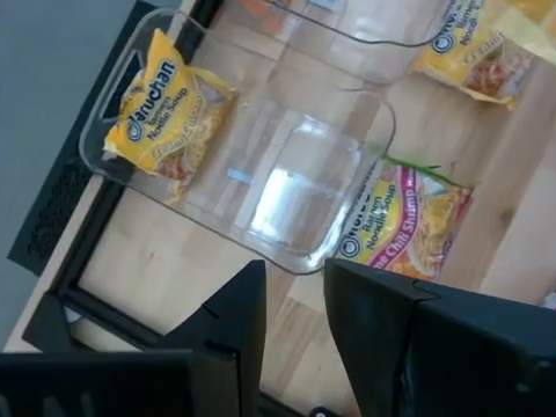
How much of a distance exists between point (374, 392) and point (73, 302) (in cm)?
42.6

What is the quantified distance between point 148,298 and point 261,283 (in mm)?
374

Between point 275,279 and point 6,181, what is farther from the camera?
point 6,181

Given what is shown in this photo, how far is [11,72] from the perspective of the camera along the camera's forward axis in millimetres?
1375

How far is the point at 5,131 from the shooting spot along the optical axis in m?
1.349

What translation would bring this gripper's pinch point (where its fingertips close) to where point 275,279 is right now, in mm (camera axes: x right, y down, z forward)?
(-8, 59, 307)

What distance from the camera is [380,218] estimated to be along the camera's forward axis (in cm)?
38.0

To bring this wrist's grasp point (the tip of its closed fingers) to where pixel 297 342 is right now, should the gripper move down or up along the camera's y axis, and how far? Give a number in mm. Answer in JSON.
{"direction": "down", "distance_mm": 126}

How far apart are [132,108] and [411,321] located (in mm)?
342

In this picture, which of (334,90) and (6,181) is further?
(6,181)

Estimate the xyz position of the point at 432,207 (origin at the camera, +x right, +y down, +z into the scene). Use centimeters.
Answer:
(15.2, -0.1, 37.7)

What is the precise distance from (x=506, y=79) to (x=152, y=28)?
35.1cm

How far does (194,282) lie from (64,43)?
4.542 ft

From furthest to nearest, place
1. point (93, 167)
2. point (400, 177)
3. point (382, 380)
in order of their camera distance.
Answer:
point (400, 177) > point (93, 167) > point (382, 380)

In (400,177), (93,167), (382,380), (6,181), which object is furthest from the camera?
(6,181)

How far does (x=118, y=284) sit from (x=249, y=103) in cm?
26.1

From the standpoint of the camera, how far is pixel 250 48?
44.7cm

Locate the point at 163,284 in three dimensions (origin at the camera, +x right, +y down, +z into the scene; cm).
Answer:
(-13.1, 8.7, 42.3)

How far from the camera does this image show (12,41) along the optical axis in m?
1.390

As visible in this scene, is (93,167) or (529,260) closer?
(93,167)

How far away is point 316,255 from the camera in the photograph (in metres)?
0.413

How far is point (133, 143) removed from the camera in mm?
349

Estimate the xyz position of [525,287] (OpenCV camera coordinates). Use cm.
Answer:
(25.4, 8.2, 39.5)

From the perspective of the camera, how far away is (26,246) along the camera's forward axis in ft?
2.372

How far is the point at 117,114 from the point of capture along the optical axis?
356 millimetres

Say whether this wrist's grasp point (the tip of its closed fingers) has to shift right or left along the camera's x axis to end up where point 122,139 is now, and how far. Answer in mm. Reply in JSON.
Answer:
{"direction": "left", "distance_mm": 148}

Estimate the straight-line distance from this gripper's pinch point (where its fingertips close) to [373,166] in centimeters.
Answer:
30.8
